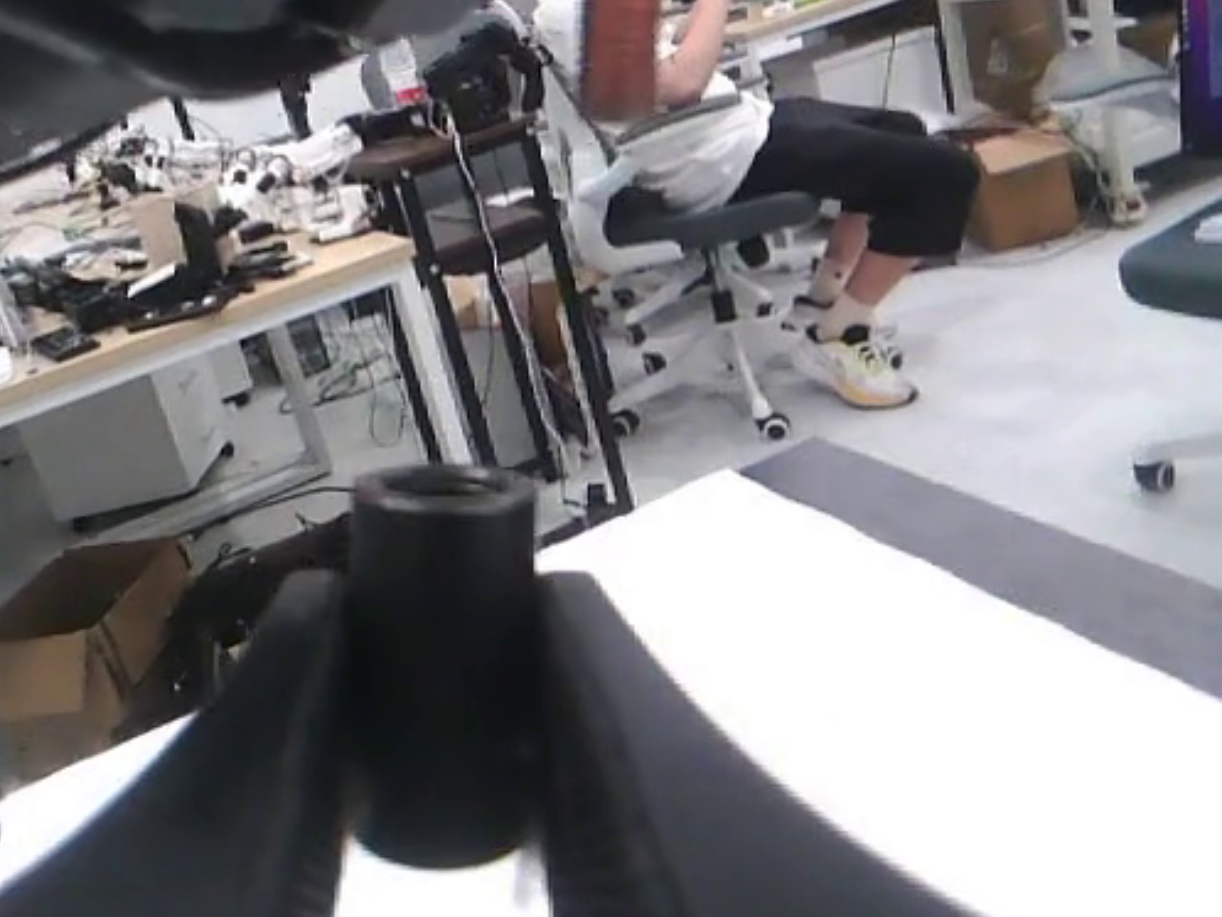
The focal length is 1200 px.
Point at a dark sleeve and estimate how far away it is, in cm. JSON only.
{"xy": [443, 709], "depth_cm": 10.5}
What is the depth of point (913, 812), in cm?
49.9
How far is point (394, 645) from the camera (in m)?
0.10
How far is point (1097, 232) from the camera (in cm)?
305.3
